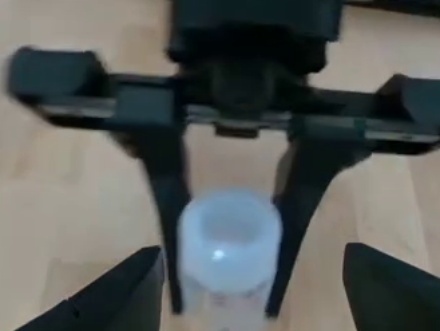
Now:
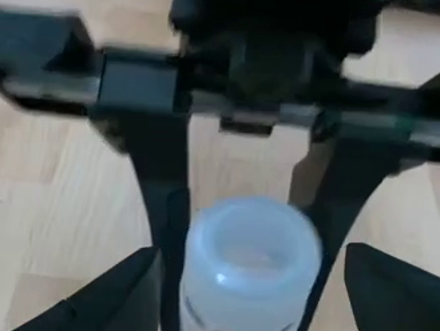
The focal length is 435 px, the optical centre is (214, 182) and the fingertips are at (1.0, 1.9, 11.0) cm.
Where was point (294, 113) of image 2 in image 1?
[272, 119]
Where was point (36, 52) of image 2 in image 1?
[64, 82]
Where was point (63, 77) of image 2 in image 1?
[86, 99]
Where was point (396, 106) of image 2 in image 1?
[353, 109]
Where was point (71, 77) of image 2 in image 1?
[92, 99]
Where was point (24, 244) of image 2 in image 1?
[54, 236]
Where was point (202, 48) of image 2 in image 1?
[193, 72]
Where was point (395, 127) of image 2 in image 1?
[352, 127]
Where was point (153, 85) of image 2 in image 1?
[155, 103]
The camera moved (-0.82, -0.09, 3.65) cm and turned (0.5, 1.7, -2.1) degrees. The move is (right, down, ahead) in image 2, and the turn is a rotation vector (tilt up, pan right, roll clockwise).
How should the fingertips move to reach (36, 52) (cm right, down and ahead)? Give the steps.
In image 1: (64, 82)
Lens distortion: small
With the camera's turn undone = (64, 82) rotated by (-0.5, -1.7, 2.1) degrees = (53, 79)
Parallax in y = 79 - 52 = 27 px
Pixels from centre = 79 - 182 = -103 px
Depth = (focal length * move down - pixels from centre * move ahead) / parallax = (435 * (-0.09) - (-103) * 3.65) / 27 = (-39.15 - (-375.95)) / 27 = 336.8 / 27 = 12.5 cm
Right of the camera = (x - centre x) * depth / focal length = (36 - 214) * 12.5 / 435 = -5.1 cm
Down from the camera = (y - centre y) * depth / focal length = (52 - 182) * 12.5 / 435 = -3.7 cm
From the fingertips = (right, down, depth) - fingertips = (-5.1, -3.7, 12.5) - (1.0, 1.9, 11.0) = (-6.1, -5.6, 1.5) cm
If I closed now, would that point be between the fingertips? no
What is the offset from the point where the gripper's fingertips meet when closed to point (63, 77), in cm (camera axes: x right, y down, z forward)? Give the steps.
In image 1: (86, 99)
Lens distortion: small
With the camera's turn undone = (86, 99) rotated by (-0.5, -1.7, 2.1) degrees = (75, 97)
Parallax in y = 97 - 77 = 20 px
Pixels from centre = 97 - 182 = -85 px
Depth = (focal length * move down - pixels from centre * move ahead) / parallax = (435 * (-0.09) - (-85) * 3.65) / 20 = (-39.15 - (-310.25)) / 20 = 271.1 / 20 = 13.6 cm
Right of the camera = (x - centre x) * depth / focal length = (63 - 214) * 13.6 / 435 = -4.7 cm
Down from the camera = (y - centre y) * depth / focal length = (77 - 182) * 13.6 / 435 = -3.3 cm
From the fingertips = (right, down, depth) - fingertips = (-4.7, -3.3, 13.6) - (1.0, 1.9, 11.0) = (-5.7, -5.2, 2.6) cm
If I closed now, would that point be between the fingertips? no
